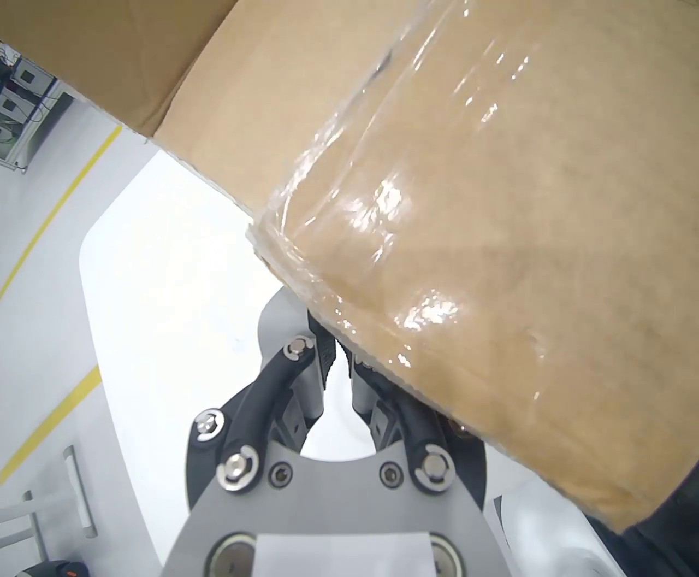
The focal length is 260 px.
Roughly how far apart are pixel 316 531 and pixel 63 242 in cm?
239.7

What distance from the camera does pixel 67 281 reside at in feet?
4.881

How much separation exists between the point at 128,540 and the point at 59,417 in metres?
0.793

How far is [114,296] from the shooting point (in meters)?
0.385

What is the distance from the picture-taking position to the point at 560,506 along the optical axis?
37.3 cm

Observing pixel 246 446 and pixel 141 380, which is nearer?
pixel 246 446

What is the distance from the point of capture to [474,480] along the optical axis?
0.203 ft

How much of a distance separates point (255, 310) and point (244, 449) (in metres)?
0.239

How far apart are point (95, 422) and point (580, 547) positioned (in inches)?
71.36

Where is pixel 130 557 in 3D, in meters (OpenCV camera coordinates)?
(-0.914, 1.165, 0.991)

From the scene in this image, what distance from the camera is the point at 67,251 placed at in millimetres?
1545

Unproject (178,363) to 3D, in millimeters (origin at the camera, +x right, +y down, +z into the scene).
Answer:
(-200, 91, 317)

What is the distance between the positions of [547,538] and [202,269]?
25.87 inches

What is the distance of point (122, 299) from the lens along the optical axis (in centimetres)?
37.7

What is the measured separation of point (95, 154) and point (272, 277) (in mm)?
2281

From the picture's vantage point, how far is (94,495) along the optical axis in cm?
112.0

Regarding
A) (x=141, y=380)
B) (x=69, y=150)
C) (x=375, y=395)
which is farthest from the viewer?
(x=69, y=150)

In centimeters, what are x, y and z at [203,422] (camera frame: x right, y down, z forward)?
(-3.9, 3.7, 7.2)

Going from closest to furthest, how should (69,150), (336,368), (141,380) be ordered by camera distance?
(336,368) → (141,380) → (69,150)

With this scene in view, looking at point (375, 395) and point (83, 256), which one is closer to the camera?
point (375, 395)

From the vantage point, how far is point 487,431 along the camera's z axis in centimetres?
6.7

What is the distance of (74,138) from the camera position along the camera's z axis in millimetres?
1811

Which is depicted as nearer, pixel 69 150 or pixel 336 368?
pixel 336 368
